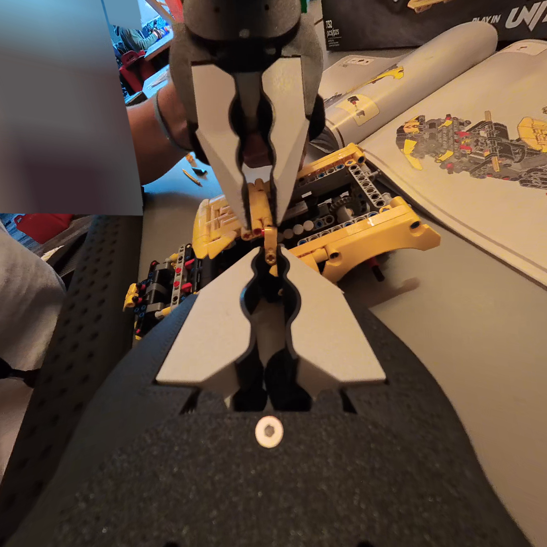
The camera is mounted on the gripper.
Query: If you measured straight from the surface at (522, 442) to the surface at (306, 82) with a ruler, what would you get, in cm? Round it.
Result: 21 cm.
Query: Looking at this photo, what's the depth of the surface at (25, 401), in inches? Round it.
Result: 9 in.
